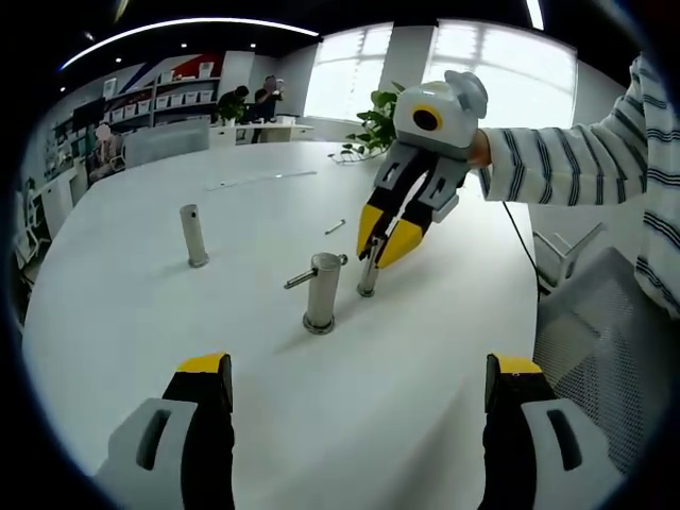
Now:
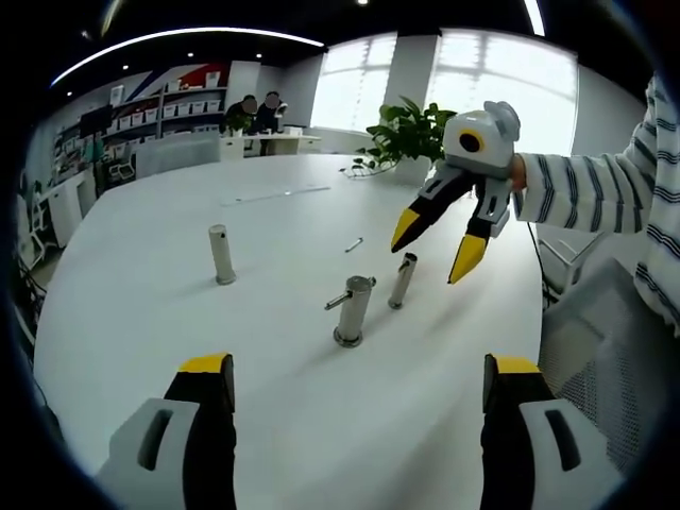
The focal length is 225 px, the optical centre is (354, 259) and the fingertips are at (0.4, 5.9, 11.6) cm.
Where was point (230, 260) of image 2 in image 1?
[202, 241]
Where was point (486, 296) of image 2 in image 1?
[469, 286]
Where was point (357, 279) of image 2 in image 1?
[325, 256]
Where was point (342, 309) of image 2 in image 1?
[309, 291]
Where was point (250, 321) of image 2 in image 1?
[219, 305]
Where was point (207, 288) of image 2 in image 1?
[180, 270]
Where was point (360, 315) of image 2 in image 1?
[330, 298]
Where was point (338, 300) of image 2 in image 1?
[300, 278]
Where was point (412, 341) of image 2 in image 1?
[388, 330]
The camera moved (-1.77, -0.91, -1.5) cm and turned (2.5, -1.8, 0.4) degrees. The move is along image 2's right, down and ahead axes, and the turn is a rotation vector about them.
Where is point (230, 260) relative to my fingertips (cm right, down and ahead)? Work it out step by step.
Same point in image 1: (202, 241)
Lens distortion: too large to triangulate
Depth ≈ 21.9 cm
Right of the camera ≈ -13.6 cm
Down from the camera ≈ 0.1 cm
Offset = (right, down, depth) - fingertips = (-13.6, 0.1, 21.9) - (0.4, 5.9, 11.6) = (-14.0, -5.8, 10.3) cm
Would the fingertips close on that exact spot? no
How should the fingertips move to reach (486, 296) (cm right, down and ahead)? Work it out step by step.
Same point in image 1: (469, 286)
Lens distortion: too large to triangulate
Depth ≈ 28.4 cm
Right of the camera ≈ 19.1 cm
Down from the camera ≈ 5.5 cm
Offset = (right, down, depth) - fingertips = (19.1, 5.5, 28.4) - (0.4, 5.9, 11.6) = (18.7, -0.4, 16.8) cm
Would the fingertips close on that exact spot? no
